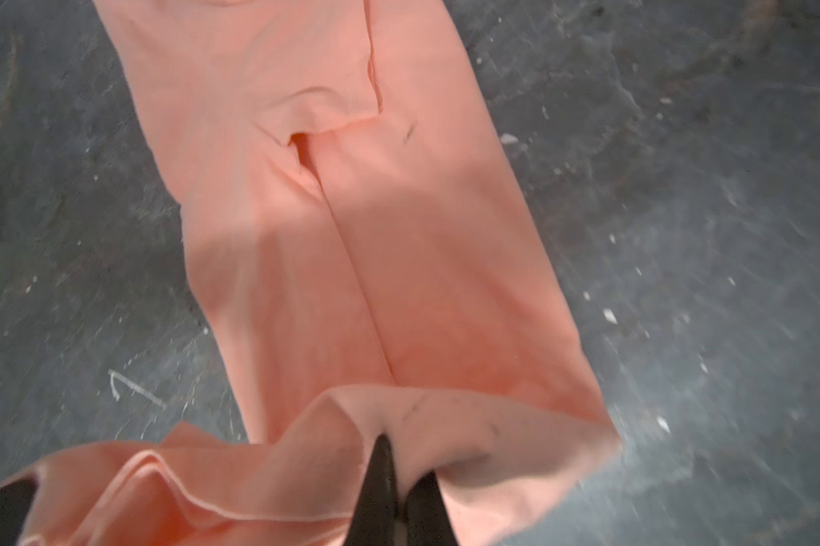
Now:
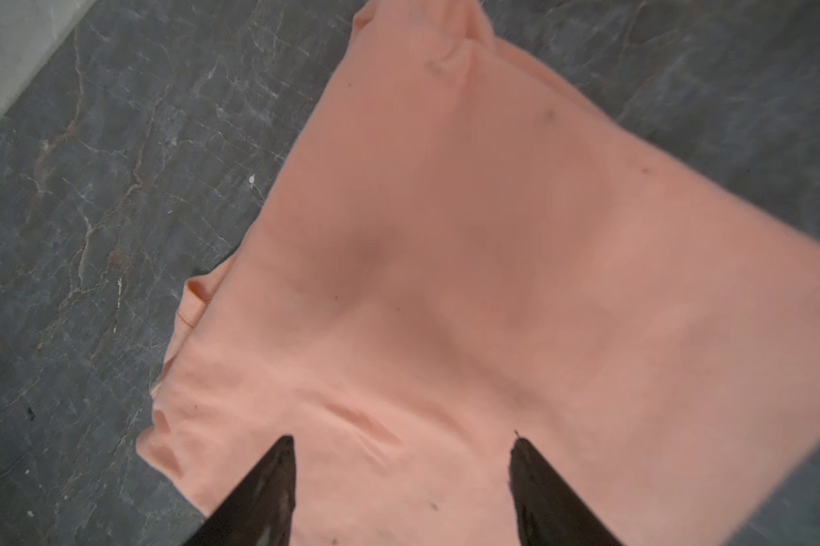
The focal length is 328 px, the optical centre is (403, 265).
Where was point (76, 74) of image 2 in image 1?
out of view
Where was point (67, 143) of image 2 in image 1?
out of view
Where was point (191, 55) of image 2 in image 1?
out of view
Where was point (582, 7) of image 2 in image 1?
out of view
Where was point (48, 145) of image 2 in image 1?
out of view
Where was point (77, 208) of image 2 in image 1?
out of view
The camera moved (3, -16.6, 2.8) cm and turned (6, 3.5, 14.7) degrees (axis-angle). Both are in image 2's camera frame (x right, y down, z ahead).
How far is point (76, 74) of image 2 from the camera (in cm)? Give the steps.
In image 1: out of view, so can't triangulate
Depth ≈ 21.6 cm
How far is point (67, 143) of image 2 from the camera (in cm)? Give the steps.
In image 1: out of view, so can't triangulate
Depth ≈ 21.7 cm
